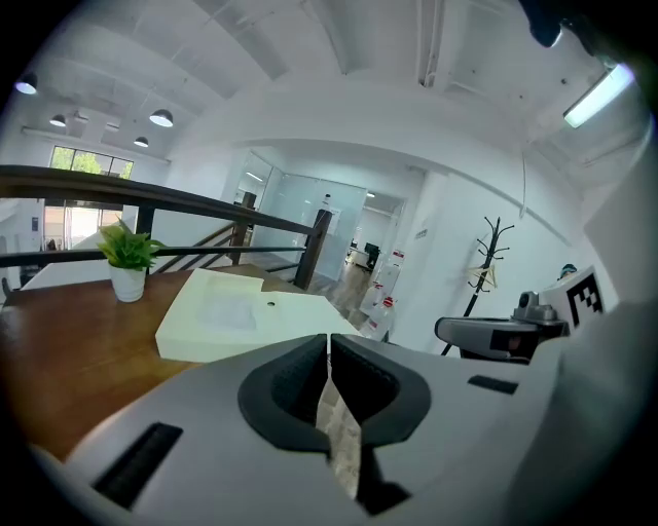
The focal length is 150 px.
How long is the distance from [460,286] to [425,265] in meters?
0.463

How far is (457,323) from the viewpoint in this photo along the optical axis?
0.410 ft

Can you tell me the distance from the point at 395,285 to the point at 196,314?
2824 millimetres

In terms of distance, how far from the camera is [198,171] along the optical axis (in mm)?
2699

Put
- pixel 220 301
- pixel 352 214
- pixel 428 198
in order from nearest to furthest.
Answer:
pixel 220 301, pixel 428 198, pixel 352 214

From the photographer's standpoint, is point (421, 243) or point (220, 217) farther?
point (421, 243)

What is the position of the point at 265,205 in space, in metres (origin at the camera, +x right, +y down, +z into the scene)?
(-1.686, -1.524, 3.924)

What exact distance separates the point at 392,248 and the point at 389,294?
0.998 meters

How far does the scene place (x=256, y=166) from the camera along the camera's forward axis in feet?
11.516

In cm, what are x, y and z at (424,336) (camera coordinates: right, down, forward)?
(110.8, 86.2, 152.8)

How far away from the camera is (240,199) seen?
3.539 m

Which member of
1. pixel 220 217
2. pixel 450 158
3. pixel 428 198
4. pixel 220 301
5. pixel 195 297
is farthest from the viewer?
pixel 428 198

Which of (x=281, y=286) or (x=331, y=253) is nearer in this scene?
(x=281, y=286)

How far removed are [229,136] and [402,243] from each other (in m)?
4.120

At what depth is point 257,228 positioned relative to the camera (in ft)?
13.660

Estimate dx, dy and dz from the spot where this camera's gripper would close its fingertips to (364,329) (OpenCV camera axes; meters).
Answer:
(0.451, 0.796, 1.731)

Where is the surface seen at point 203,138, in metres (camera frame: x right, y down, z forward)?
(-3.000, -2.985, 2.520)

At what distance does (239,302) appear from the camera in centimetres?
43.6

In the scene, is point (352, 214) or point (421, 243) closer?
point (421, 243)

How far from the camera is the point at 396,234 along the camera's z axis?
124.98 inches

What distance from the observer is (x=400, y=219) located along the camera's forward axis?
3182 mm

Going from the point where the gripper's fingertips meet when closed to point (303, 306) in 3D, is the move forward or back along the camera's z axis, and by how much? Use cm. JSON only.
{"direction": "forward", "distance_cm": 45.6}

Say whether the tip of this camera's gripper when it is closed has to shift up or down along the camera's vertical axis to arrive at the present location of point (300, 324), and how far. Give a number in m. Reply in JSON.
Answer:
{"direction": "down", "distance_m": 0.141}

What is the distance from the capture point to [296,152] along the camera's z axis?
12.299ft

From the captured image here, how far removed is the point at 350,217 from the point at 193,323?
3623 millimetres

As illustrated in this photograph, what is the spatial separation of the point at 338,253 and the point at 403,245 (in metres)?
1.476

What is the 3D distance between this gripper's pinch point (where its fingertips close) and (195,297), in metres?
0.373
